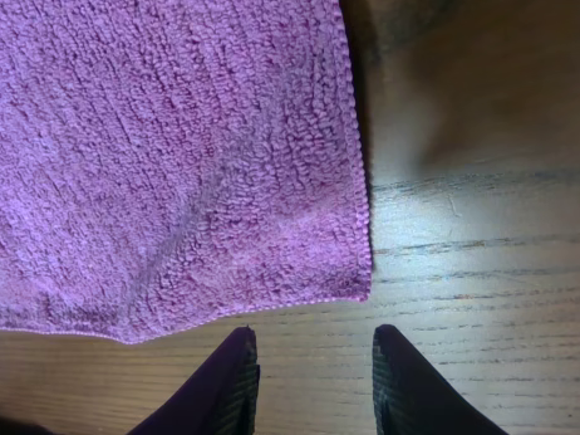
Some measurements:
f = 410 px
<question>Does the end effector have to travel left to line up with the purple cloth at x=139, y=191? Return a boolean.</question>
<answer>True</answer>
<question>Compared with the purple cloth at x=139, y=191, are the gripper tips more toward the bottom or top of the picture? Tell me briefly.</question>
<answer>The gripper tips are nearer the bottom of the picture than the purple cloth at x=139, y=191.</answer>
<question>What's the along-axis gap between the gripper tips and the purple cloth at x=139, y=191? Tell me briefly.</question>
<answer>Approx. 6.3cm.</answer>
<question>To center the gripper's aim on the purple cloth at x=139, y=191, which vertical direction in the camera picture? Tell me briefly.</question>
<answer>Move up in the image.</answer>
